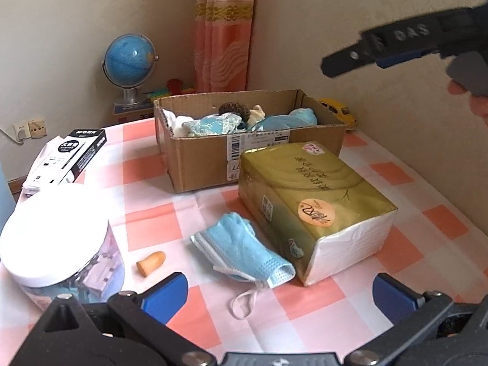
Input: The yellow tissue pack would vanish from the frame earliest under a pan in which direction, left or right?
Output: left
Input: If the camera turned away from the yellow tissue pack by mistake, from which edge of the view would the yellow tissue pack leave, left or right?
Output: right
